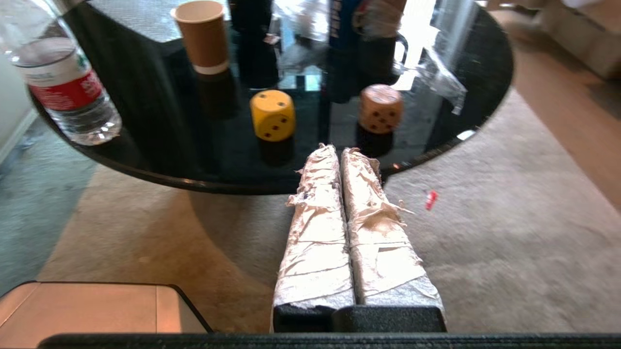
[INFO] viewer distance to the rug at (516, 238): 80.8 cm
[INFO] the yellow die at (272, 109)_width: 5.4 cm
[INFO] measured depth of the yellow die at (272, 109): 38.4 cm
